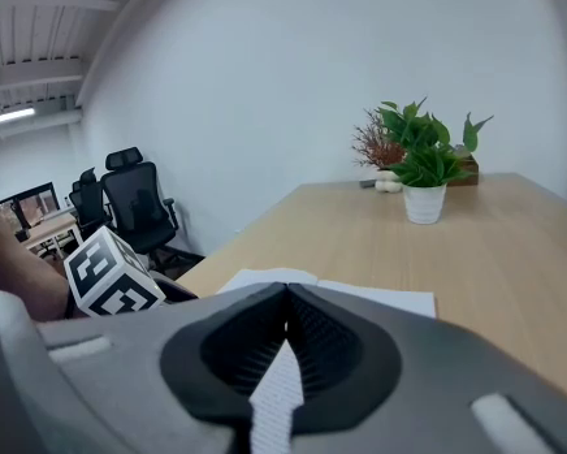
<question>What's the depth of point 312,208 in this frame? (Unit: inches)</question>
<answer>The camera is 25.4 inches from point 312,208.</answer>
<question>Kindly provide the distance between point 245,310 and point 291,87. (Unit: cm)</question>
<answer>About 96.7 centimetres apart.</answer>
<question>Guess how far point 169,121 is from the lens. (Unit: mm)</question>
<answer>The camera is 1232 millimetres from point 169,121.</answer>
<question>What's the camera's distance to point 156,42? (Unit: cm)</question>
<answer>94.5 centimetres from the camera.</answer>
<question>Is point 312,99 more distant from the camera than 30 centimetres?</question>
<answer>Yes</answer>
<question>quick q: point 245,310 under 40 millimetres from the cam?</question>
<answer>No</answer>
